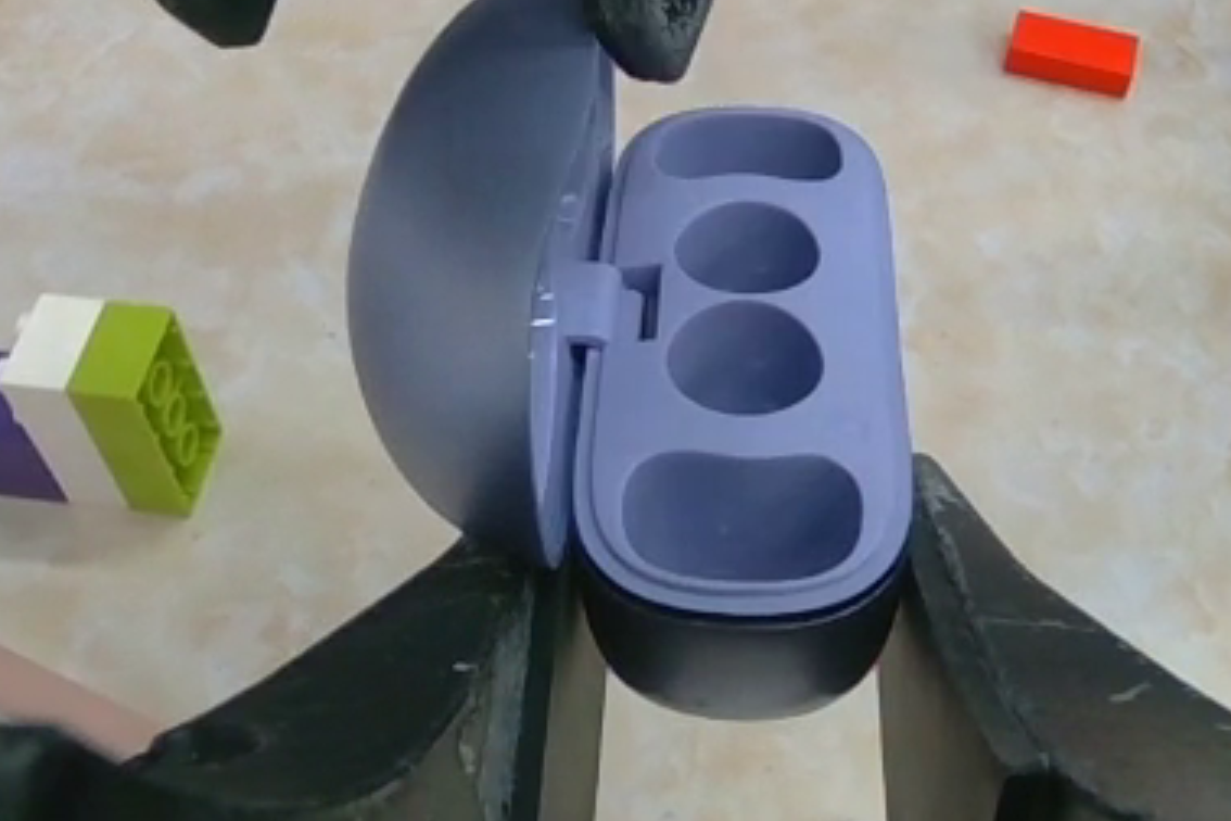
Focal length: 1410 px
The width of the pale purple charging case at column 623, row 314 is 49 millimetres.
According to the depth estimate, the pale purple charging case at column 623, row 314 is 121 millimetres from the camera.
